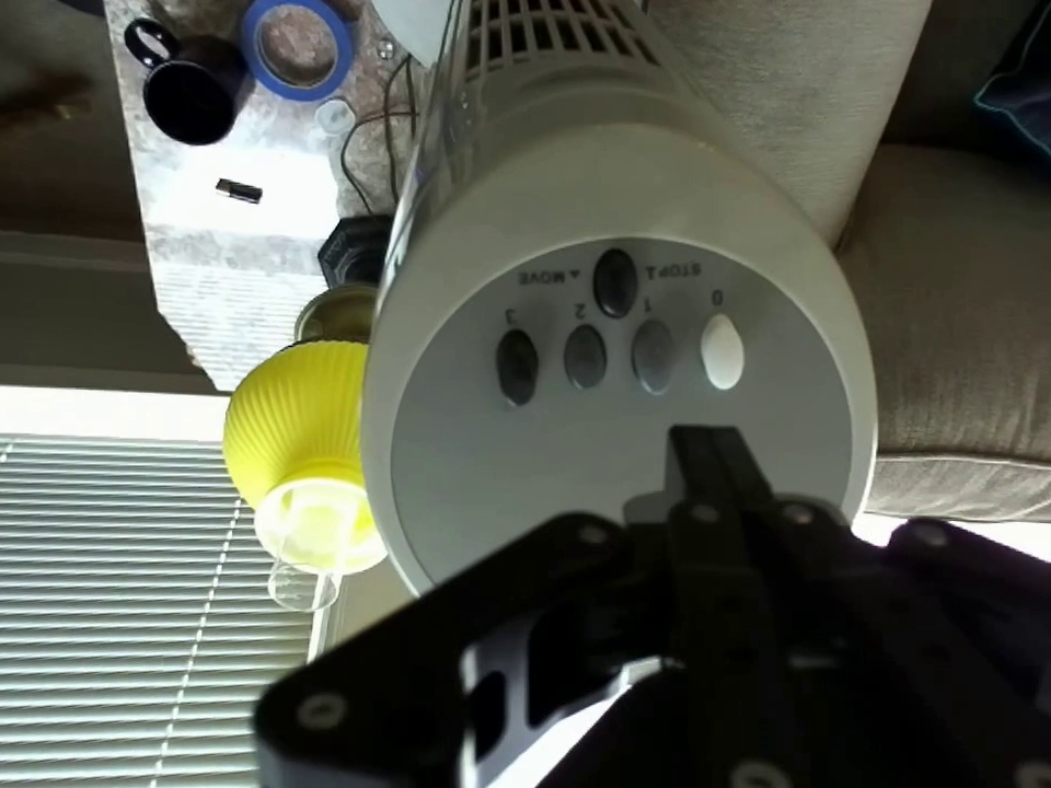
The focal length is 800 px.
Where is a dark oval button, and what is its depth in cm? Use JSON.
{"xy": [614, 275], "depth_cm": 19.7}
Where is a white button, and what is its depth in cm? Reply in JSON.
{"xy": [720, 343], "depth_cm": 20.2}
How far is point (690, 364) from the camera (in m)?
0.208
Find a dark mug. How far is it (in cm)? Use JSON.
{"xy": [200, 78], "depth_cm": 76.2}
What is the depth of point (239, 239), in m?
0.940
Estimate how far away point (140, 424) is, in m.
1.127
